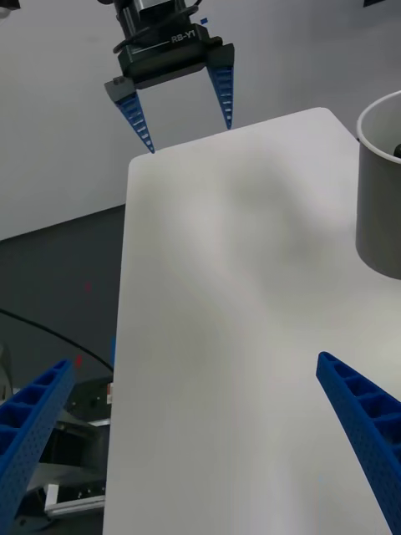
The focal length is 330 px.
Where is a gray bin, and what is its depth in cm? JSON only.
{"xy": [380, 201], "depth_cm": 45.0}
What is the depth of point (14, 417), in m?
0.118
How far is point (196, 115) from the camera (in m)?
1.760
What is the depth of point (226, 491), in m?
0.399
